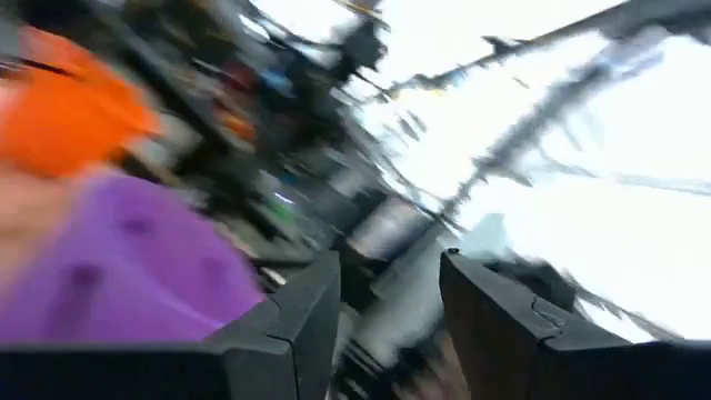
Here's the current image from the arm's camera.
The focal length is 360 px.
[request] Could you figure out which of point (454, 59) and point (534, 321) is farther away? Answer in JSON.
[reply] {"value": "point (454, 59)"}
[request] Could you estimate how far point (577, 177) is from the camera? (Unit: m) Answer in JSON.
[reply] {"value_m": 2.77}
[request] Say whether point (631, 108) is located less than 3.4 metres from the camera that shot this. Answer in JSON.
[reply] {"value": true}
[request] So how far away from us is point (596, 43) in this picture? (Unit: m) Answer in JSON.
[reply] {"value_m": 2.52}
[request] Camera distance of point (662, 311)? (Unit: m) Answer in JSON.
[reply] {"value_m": 2.53}
